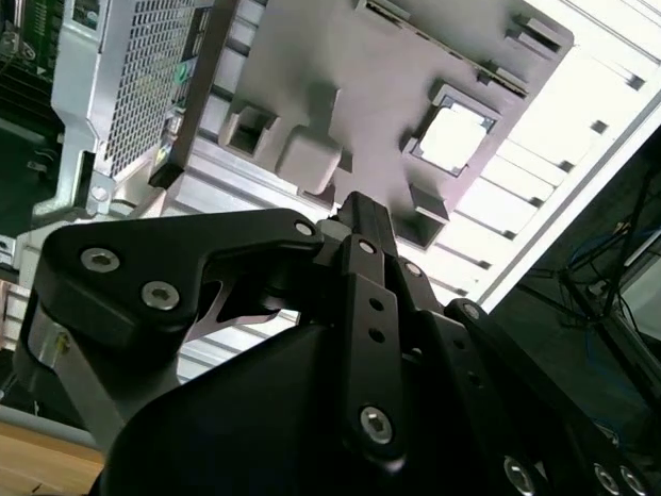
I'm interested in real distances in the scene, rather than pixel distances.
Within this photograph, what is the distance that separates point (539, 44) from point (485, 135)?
78 millimetres

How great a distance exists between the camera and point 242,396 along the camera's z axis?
0.065 meters

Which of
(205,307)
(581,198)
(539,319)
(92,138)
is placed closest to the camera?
(205,307)

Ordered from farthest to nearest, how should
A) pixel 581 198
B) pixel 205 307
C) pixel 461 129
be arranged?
pixel 581 198, pixel 461 129, pixel 205 307

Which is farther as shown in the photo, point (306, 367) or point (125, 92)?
point (125, 92)

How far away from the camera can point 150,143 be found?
0.299m

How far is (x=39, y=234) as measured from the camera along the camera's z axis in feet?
0.759

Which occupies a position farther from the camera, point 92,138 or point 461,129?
point 461,129

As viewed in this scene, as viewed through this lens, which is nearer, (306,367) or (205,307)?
(306,367)

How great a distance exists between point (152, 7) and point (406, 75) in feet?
0.631

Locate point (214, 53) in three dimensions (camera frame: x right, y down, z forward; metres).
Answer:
(-0.088, -0.147, 0.318)

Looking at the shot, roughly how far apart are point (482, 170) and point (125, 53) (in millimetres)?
289

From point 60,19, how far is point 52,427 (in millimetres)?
867

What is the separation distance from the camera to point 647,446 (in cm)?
189.8

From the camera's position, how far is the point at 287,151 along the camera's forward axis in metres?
0.223

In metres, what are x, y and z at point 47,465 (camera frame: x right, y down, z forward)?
(-0.576, 0.443, 0.855)

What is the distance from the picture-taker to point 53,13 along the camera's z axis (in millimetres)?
305

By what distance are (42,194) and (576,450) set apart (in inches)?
13.65

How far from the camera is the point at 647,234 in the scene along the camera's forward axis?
1072 mm

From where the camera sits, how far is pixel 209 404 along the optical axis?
61mm

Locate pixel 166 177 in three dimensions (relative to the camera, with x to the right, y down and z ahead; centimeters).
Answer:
(-13.6, -5.9, 34.9)

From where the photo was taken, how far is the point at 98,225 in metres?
0.081

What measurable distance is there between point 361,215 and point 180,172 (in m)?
0.266
